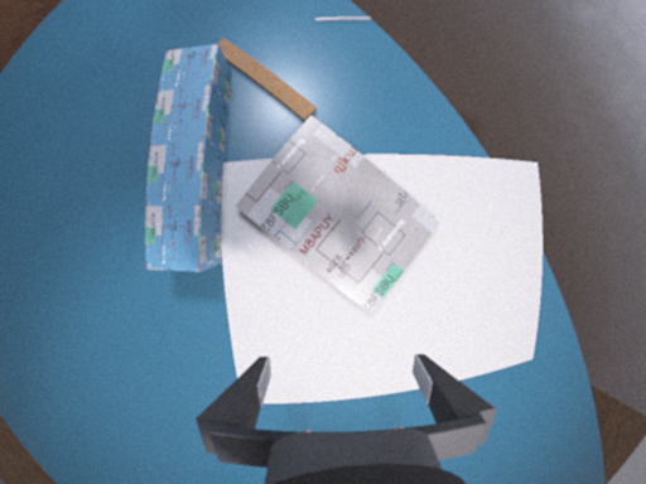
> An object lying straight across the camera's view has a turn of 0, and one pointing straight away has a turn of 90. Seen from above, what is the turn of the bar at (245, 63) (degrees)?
42
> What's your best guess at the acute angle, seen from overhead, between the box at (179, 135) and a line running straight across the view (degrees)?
89
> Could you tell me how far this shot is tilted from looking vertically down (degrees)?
4
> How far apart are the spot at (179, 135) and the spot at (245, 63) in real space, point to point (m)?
0.13
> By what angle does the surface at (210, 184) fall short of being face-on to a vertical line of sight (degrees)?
90
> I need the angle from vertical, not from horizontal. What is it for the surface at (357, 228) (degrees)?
90
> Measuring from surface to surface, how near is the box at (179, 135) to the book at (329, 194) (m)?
0.02
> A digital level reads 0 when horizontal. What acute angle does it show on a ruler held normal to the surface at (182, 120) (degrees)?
90
